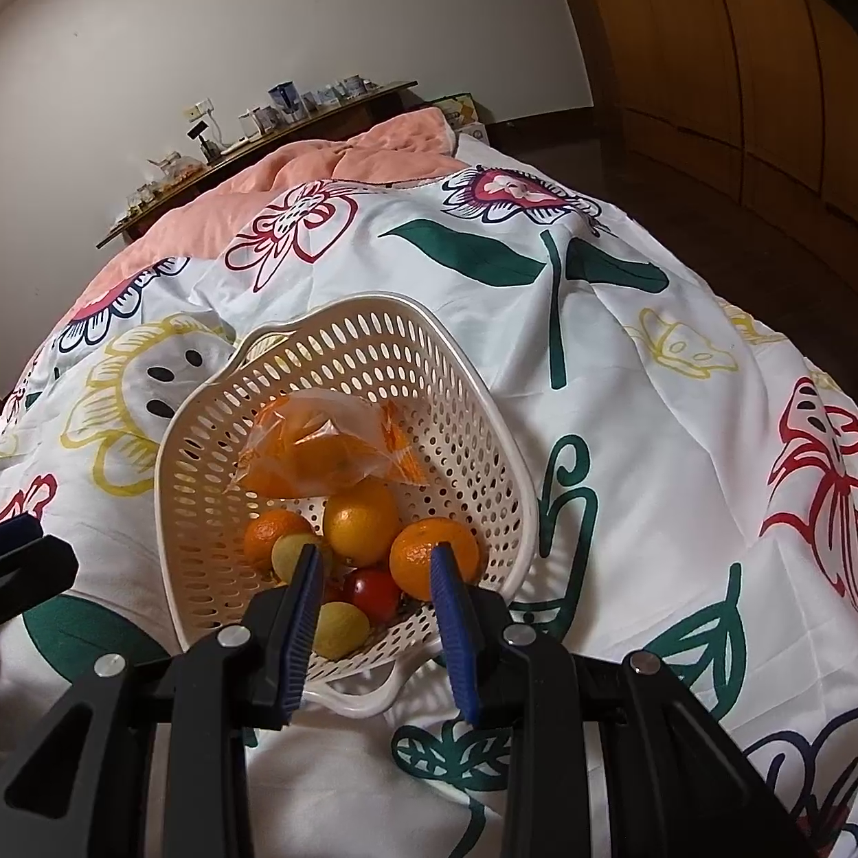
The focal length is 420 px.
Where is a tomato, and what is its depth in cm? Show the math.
Pixel: (370, 588)
Edges: (350, 572), (396, 611)
Span in the image = √((396 - 350)² + (611 - 572)²) = 60 px
Physical span ≈ 2.9 cm
Depth = focal length · physical span / span in the image = 420 · 2.9 / 60 = 20.3 cm
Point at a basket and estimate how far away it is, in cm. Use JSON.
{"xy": [370, 346], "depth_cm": 21.9}
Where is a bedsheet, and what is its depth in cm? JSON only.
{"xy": [729, 520], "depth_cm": 13.1}
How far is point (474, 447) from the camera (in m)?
0.188
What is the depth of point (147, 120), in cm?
175.3
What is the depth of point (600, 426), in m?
0.180
